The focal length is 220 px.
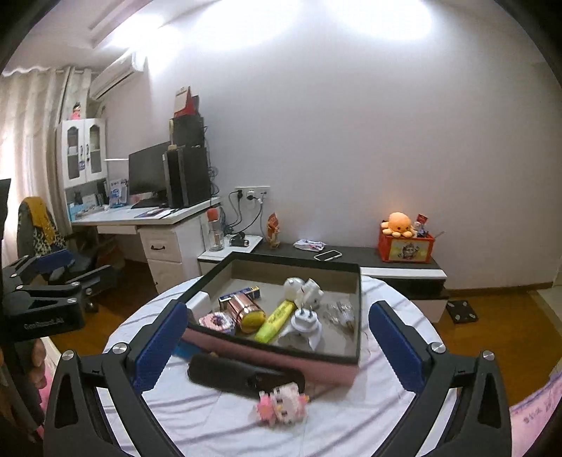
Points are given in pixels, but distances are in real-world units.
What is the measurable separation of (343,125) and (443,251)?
1.10 metres

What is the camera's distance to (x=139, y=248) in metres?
1.96

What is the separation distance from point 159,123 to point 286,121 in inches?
42.03

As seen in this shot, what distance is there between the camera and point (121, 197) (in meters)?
1.69

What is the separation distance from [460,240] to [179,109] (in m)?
2.10

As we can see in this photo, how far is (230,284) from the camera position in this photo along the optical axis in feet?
1.47

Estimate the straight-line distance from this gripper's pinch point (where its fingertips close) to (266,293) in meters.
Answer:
0.29

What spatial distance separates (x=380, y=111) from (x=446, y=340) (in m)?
1.45

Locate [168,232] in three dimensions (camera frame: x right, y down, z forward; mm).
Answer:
(-567, -47, 1041)

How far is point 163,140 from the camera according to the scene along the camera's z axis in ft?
4.74

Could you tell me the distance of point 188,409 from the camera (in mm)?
182

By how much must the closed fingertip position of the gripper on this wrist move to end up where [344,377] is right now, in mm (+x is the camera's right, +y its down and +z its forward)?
(77, 121, 78)

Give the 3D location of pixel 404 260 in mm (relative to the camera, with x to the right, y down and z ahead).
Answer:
(746, 114, 1109)

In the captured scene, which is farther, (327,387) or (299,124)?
(299,124)

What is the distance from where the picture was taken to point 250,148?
1.32 m

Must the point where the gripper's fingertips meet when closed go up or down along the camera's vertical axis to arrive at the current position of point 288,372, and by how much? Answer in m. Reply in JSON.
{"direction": "down", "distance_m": 0.116}

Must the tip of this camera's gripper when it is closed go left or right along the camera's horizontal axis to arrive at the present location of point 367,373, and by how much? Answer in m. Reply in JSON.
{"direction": "right", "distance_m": 0.116}

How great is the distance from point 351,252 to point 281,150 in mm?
766

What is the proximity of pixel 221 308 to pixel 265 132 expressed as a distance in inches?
47.38

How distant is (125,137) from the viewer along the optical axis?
152.9 centimetres

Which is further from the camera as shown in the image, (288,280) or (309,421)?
(288,280)

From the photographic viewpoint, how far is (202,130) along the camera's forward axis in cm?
123.3

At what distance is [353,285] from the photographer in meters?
0.40

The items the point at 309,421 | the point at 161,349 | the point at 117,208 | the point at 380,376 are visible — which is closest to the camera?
the point at 161,349

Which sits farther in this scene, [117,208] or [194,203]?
[117,208]

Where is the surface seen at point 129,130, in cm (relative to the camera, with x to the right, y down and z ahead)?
(-138.7, -103.7, 149.5)

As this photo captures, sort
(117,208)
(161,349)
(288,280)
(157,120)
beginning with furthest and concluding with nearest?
(117,208) > (157,120) > (288,280) > (161,349)
